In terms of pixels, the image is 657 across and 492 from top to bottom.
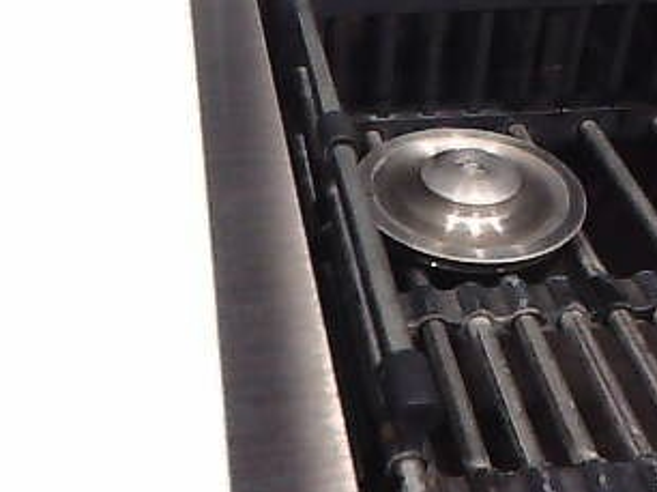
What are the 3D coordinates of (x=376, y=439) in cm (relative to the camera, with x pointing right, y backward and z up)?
(1.1, -22.6, -4.5)

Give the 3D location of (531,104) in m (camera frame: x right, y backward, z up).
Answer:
(0.088, -0.425, 0.062)

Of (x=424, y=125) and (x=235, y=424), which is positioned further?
(x=424, y=125)

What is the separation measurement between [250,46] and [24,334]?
14.8 cm

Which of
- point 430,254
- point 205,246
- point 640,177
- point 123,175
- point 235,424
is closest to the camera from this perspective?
point 235,424

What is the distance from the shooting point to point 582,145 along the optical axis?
427mm

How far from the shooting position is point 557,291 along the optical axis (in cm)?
33.6

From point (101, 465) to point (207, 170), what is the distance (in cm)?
10.5

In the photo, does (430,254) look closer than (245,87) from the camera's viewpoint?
No

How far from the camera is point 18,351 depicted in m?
0.216

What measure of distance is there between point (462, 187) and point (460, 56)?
0.078 m

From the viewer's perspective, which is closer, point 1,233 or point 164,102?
point 1,233

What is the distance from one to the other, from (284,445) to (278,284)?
0.050m

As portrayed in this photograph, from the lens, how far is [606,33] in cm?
40.7

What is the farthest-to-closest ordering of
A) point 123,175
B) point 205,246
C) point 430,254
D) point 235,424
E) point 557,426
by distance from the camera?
point 430,254, point 557,426, point 123,175, point 205,246, point 235,424

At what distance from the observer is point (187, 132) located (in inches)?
11.41

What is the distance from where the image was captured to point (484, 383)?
310mm

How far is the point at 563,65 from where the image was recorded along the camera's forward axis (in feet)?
1.359

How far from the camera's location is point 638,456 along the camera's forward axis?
0.282 meters

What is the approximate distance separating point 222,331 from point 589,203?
22.2cm

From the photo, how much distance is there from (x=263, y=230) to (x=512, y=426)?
0.100m

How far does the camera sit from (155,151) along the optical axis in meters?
0.282

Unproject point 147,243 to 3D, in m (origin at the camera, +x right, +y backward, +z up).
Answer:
(-0.046, -0.247, 0.001)
